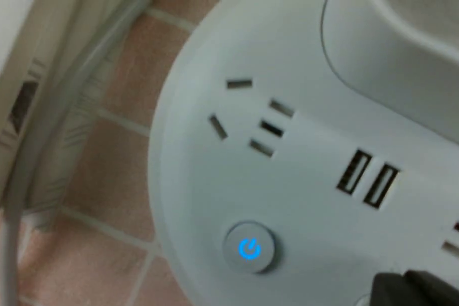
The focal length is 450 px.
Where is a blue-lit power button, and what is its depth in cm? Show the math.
Position in the image: (248, 246)
Edge pixels: (223, 247), (274, 247)
Size in the image = 274 - 223 = 51 px
Actual size ≈ 1.6 cm
Depth = focal length × actual size / size in the image = 450 × 1.6 / 51 = 14.1 cm
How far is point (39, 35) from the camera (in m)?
0.144
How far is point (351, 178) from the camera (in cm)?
13.8
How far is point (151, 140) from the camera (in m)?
0.145
